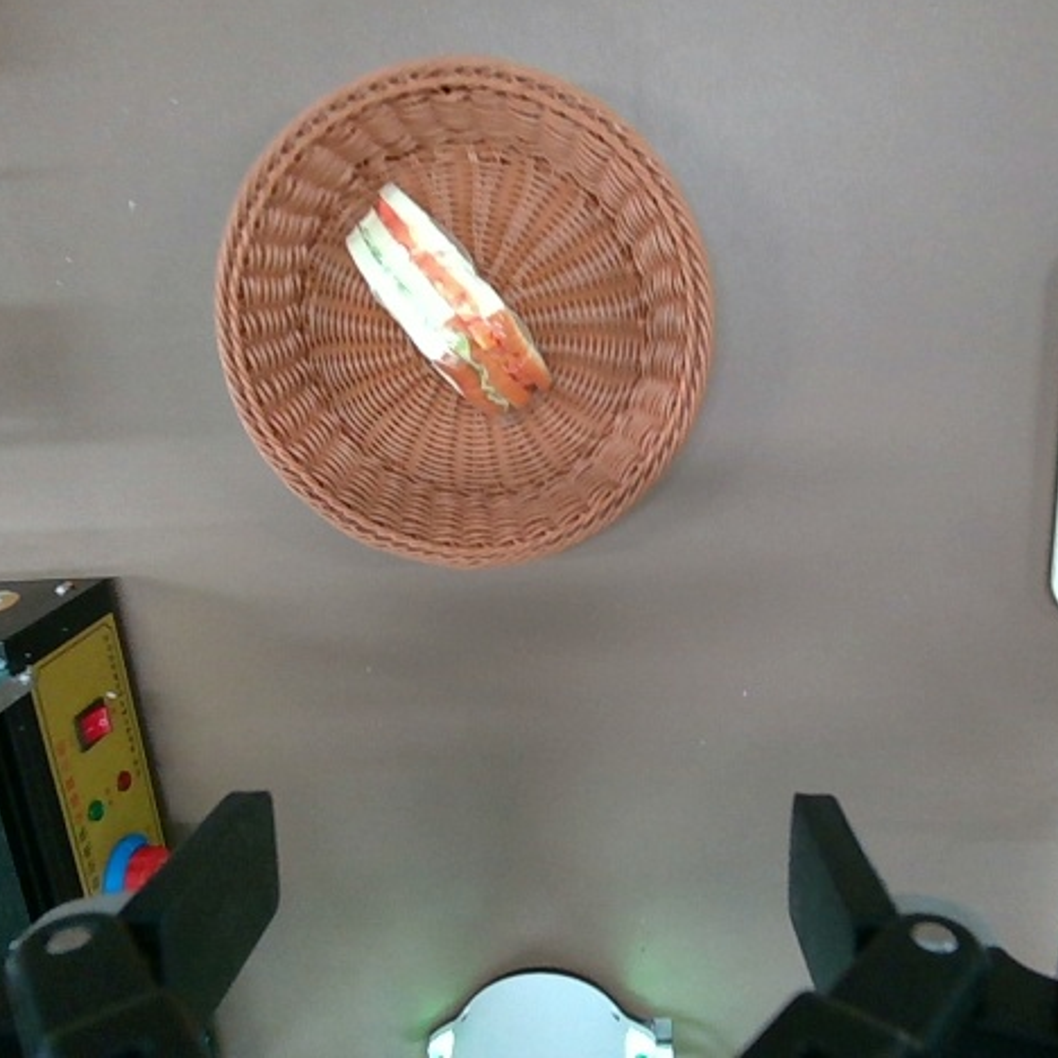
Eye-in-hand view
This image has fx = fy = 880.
[request] Determine whether the basket is narrower than 0.1 meters. Yes or no?
[reply] No
